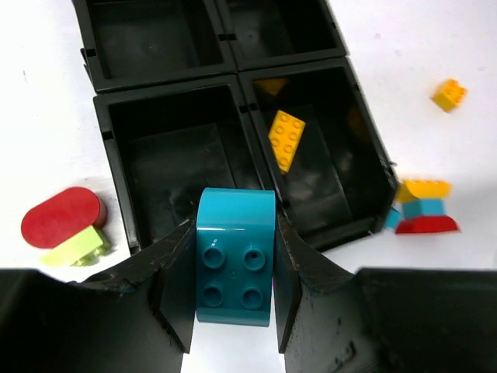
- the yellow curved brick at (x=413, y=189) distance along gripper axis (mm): 136
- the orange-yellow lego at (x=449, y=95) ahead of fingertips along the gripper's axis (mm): 278
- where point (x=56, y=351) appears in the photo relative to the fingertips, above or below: below
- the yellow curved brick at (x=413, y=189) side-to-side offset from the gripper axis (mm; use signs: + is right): 191
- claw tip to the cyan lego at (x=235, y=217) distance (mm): 24
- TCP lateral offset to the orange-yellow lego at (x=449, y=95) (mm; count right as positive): 275
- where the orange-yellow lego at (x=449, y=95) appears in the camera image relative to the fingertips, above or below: above
